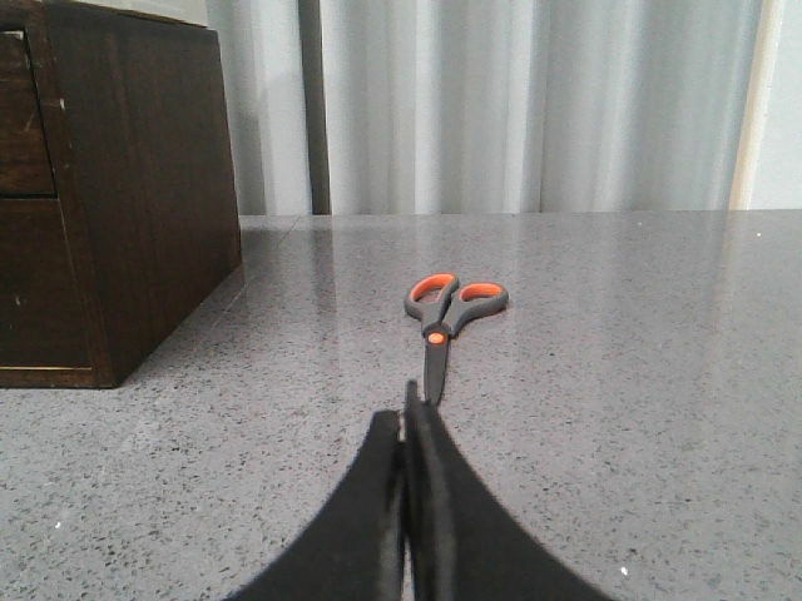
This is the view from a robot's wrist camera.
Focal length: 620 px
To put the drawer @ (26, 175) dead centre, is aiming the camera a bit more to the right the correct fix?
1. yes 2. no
2. no
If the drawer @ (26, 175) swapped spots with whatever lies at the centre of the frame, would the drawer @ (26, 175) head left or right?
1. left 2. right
2. right
